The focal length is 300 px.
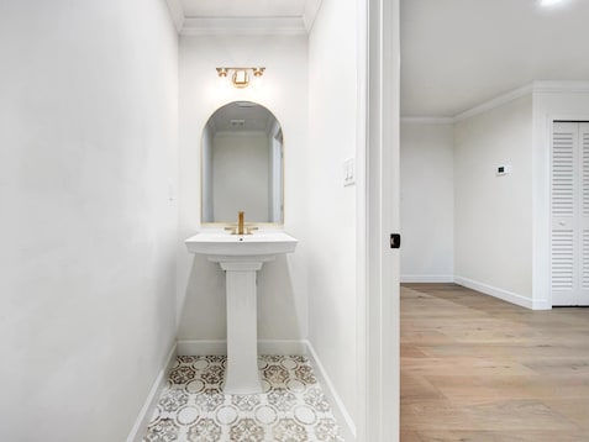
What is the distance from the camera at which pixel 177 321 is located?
2.19 m

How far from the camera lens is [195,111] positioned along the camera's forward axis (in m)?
2.25

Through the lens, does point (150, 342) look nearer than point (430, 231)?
Yes

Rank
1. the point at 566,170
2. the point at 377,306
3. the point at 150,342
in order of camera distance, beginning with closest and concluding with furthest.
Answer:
the point at 377,306 < the point at 150,342 < the point at 566,170

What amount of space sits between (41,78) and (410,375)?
2.37m

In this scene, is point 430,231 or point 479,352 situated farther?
point 430,231

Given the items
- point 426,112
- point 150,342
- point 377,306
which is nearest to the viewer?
point 377,306

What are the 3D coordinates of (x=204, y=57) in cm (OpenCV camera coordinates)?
(-70, -125, 224)

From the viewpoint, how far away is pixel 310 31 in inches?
89.5

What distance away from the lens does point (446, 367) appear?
2.24 meters

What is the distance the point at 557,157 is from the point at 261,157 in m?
3.59

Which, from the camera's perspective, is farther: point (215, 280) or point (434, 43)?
point (434, 43)

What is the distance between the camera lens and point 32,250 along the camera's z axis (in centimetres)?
62

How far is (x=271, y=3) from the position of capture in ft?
6.81

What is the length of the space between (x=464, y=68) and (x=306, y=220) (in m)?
2.48

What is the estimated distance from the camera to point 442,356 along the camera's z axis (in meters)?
2.41

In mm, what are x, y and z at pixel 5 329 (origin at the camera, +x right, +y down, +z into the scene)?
(-574, 215, 531)

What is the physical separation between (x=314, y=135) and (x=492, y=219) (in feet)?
11.0

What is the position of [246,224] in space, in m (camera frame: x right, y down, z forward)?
(-0.40, 0.02, 2.40)

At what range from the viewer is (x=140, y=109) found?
135cm

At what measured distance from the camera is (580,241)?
3.98 meters

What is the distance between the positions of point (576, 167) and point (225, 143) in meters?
4.07

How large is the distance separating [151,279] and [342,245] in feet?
3.32
